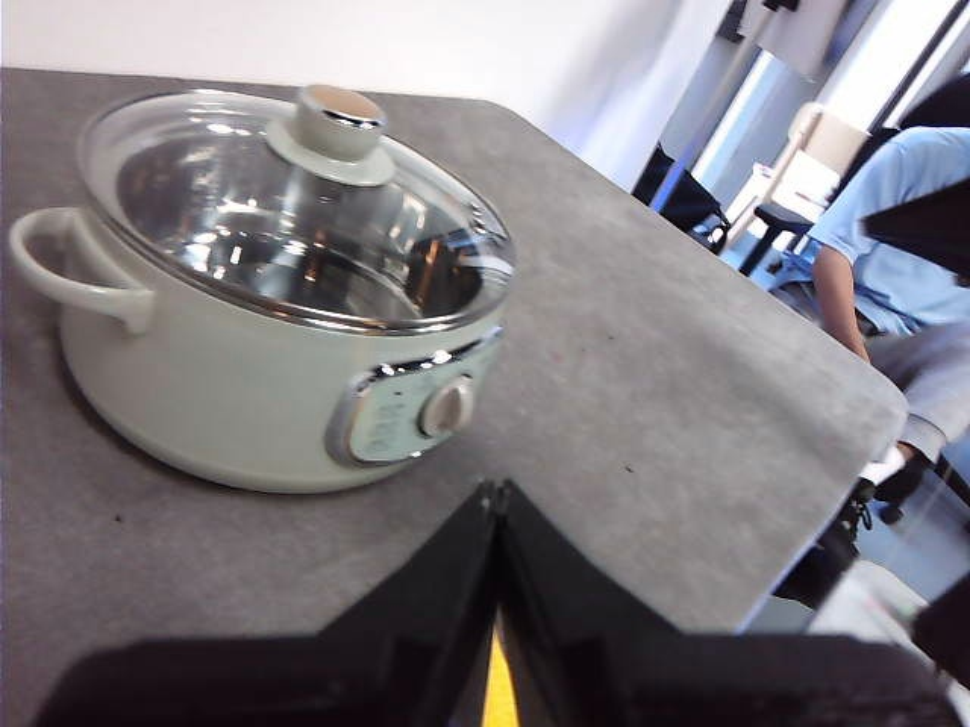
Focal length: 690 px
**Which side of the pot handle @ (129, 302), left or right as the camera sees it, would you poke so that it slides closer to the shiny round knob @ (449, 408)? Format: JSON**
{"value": "left"}

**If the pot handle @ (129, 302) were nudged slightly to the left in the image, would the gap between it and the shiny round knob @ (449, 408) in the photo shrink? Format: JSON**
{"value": "no"}

